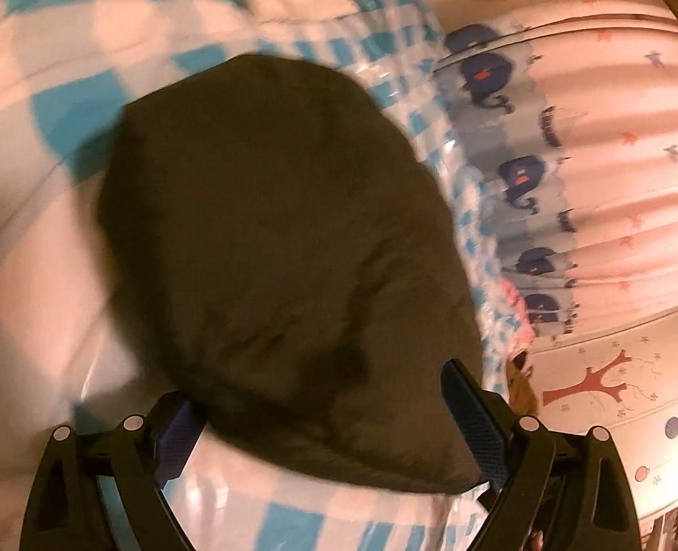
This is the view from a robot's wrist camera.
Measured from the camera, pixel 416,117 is 594 mm away.
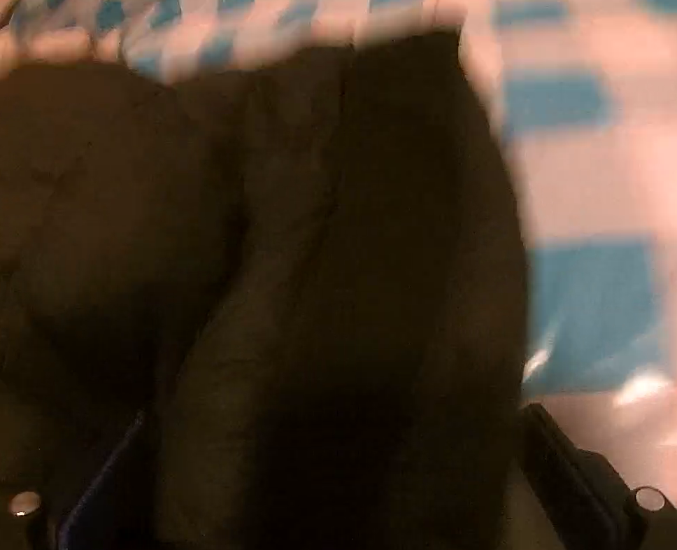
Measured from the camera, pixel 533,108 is 200 mm away.
